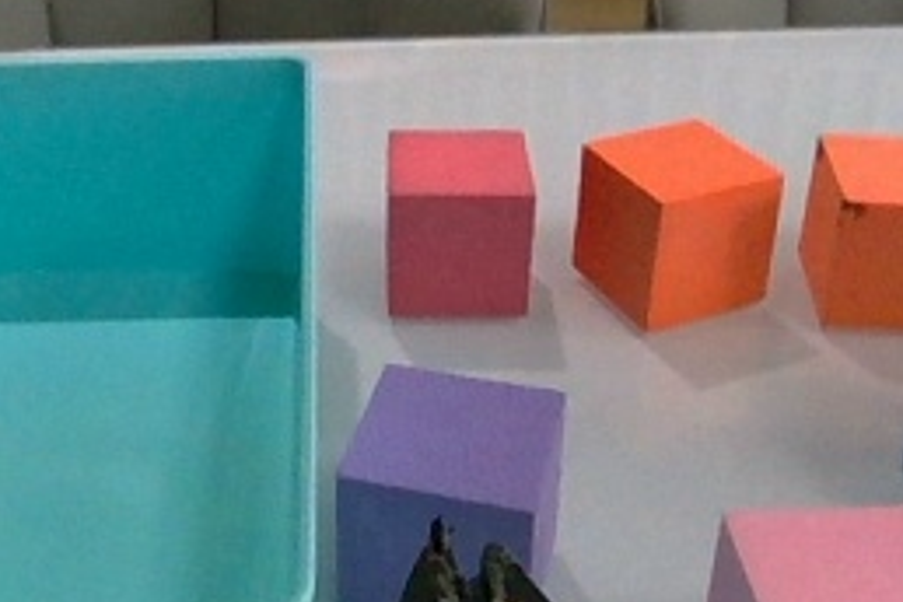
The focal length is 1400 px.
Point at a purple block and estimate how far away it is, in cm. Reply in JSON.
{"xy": [460, 453], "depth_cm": 41.0}
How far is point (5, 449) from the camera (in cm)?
51.4
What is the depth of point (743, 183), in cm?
55.2
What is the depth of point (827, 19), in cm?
102.1
